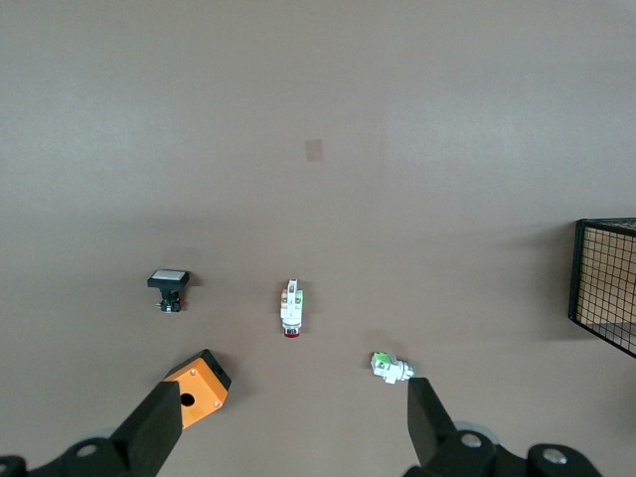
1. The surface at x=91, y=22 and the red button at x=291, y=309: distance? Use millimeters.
about 470 millimetres
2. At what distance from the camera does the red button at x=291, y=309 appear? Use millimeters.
about 547 millimetres
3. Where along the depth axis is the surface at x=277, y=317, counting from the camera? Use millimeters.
about 589 millimetres
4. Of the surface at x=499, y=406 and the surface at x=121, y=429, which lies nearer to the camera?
the surface at x=121, y=429
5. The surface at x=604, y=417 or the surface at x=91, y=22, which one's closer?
the surface at x=91, y=22
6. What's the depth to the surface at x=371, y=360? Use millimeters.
about 602 millimetres
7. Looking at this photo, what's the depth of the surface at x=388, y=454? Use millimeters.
about 637 millimetres
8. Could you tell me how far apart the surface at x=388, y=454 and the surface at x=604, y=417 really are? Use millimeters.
about 359 millimetres
